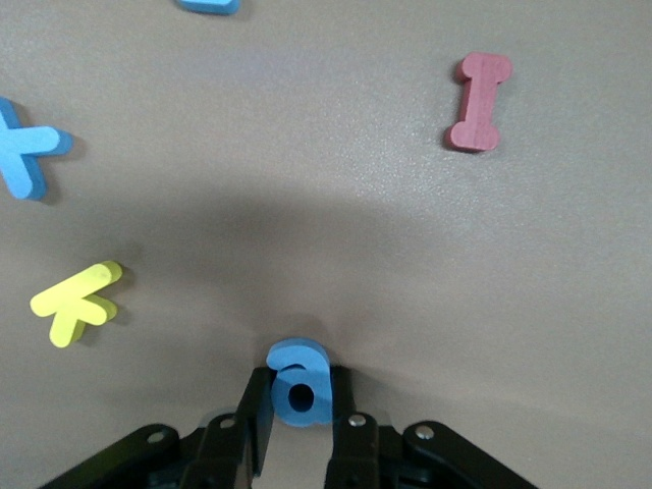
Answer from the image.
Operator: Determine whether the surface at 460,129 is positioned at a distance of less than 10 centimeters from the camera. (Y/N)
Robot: N
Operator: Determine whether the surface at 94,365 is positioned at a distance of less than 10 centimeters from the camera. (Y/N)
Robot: N
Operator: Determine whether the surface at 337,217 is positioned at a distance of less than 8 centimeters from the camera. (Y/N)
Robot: N
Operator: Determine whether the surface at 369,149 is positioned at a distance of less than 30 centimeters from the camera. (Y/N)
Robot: Y
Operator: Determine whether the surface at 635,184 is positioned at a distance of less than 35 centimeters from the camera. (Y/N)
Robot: Y
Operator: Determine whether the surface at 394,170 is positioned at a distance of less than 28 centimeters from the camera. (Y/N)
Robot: Y
